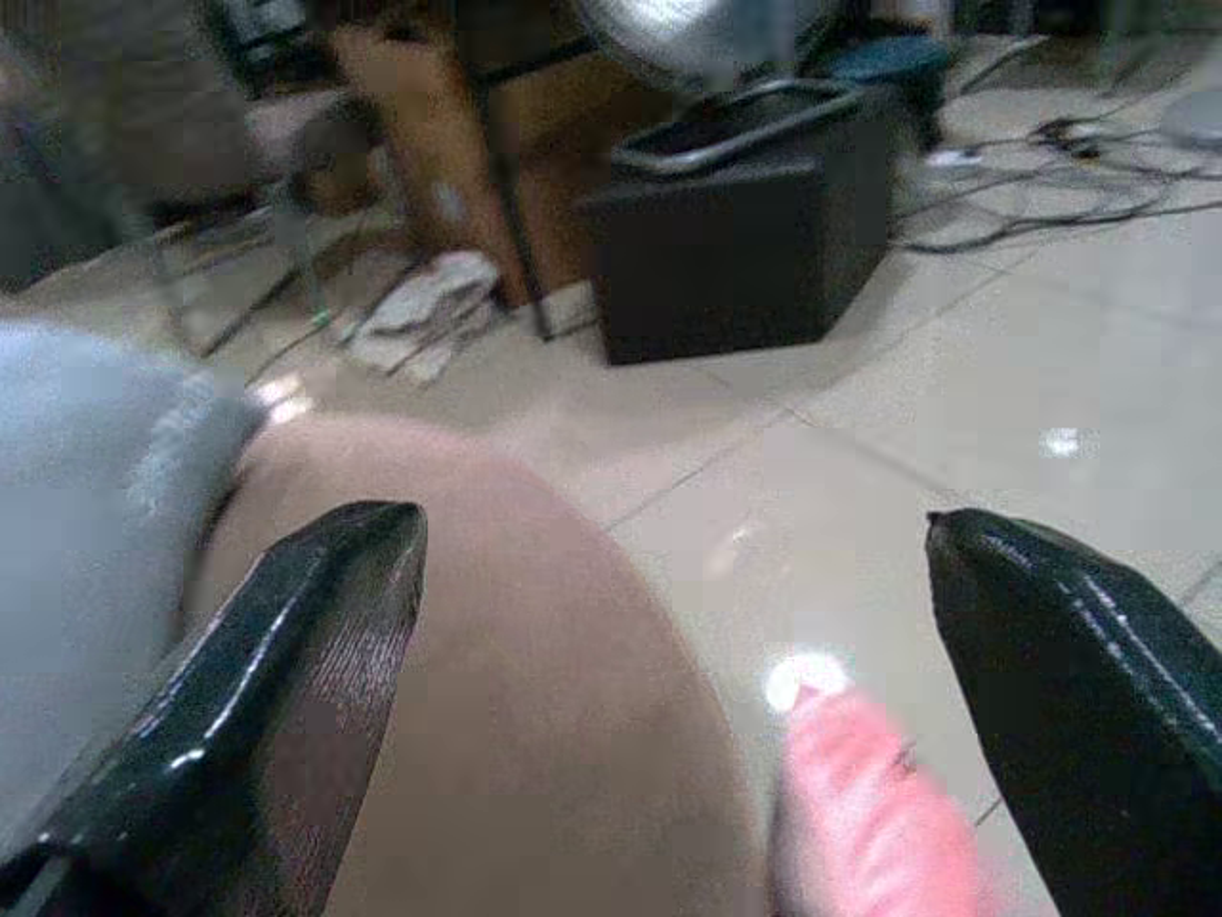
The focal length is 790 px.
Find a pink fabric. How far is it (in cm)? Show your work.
Pixel: (871, 845)
Edge pixels: (781, 802), (953, 802)
Apparent size = 953 − 781 = 172 px
True size ≈ 8.4 cm
Distance = focal length × true size / apparent size = 790 × 8.4 / 172 = 38.6 cm
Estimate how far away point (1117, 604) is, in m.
0.07
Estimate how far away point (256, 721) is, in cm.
6.1
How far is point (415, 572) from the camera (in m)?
0.10
